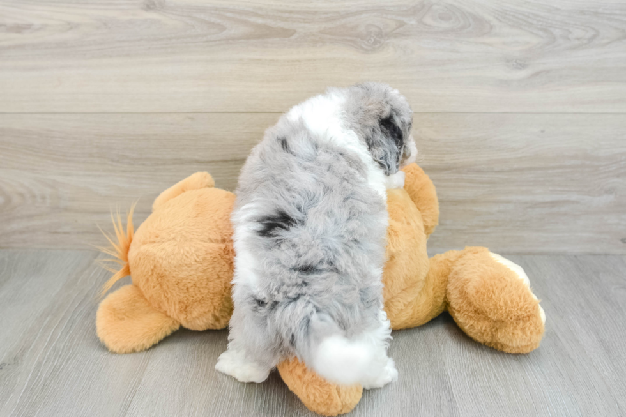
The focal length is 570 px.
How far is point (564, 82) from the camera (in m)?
0.665
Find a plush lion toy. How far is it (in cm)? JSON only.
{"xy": [205, 276], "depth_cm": 56.1}
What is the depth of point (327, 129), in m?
0.523
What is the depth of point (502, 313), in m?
0.570
